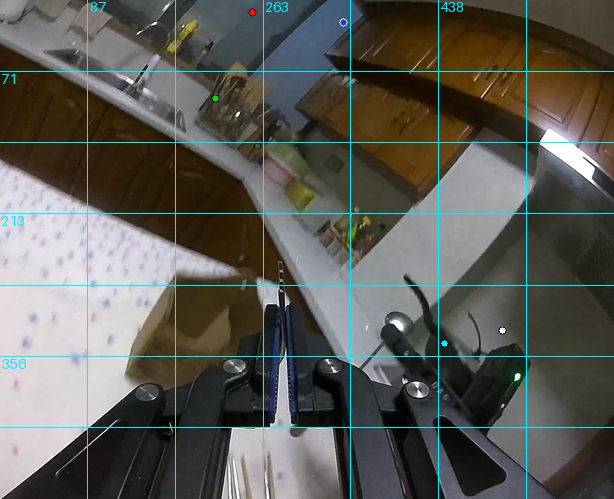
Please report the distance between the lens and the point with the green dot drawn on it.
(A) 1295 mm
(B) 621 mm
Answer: (A) 1295 mm
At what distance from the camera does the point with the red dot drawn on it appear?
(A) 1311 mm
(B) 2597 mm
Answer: (A) 1311 mm
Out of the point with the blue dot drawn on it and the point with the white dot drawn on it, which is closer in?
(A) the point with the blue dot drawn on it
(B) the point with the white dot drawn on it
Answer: (B) the point with the white dot drawn on it
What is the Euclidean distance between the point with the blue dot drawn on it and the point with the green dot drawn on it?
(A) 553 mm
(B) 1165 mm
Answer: (B) 1165 mm
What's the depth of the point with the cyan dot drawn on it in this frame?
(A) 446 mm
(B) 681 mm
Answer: (B) 681 mm
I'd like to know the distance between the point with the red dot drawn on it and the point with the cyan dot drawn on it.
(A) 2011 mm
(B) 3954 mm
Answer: (A) 2011 mm
